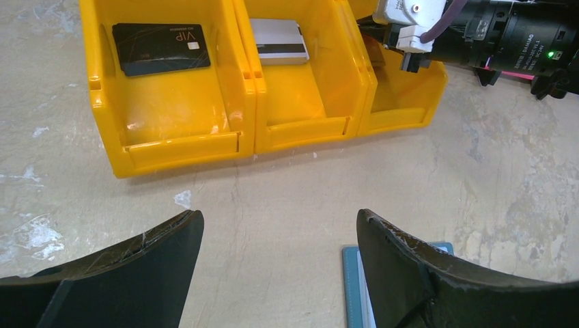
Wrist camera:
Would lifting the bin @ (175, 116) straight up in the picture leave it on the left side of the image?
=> yes
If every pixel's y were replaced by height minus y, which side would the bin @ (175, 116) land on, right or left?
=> left
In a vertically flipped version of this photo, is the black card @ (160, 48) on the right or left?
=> left
